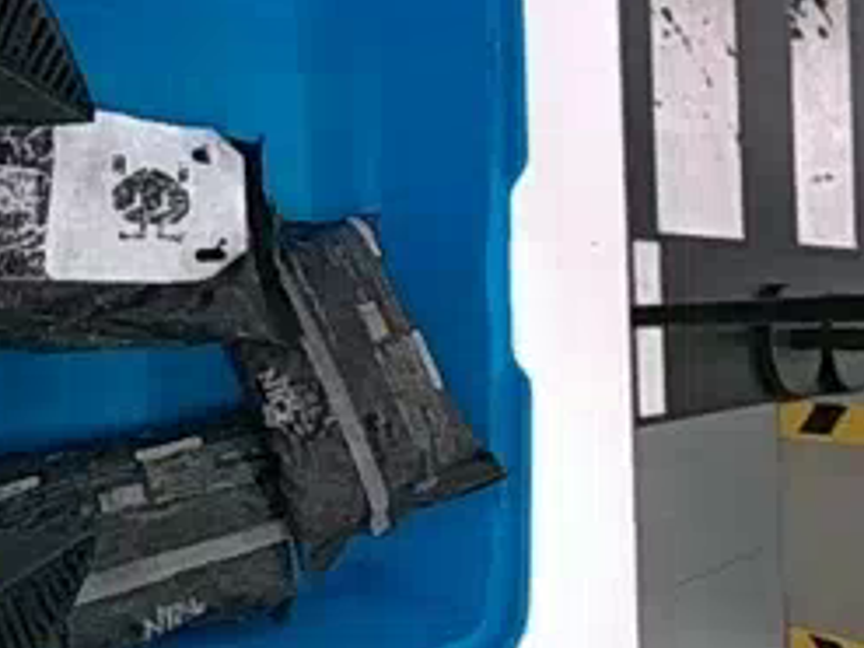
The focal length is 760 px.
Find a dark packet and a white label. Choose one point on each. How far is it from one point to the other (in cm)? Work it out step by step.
Dark packet: at (89, 229), depth ~ 24.4 cm
White label: at (148, 215), depth ~ 25.2 cm
Gap across the image ~ 1.8 cm
Depth gap = 25.2 - 24.4 = 0.8 cm
Total distance = sqrt(gap across the image**2 + depth gap**2) = sqrt(1.8**2 + 0.8**2) = 2.0 cm
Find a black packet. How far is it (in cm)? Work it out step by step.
Position in the image: (383, 453)
Edge pixels: (280, 273), (403, 513)
Apparent size = sqrt((403 - 280)**2 + (513 - 273)**2) = 270 px
Physical size ~ 10.4 cm
Depth = focal length * physical size / apparent size = 760 * 10.4 / 270 = 29.3 cm
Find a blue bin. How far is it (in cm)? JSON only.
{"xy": [309, 26], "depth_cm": 33.6}
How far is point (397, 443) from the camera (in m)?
0.283
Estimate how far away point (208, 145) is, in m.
0.264
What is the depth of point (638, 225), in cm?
174.6
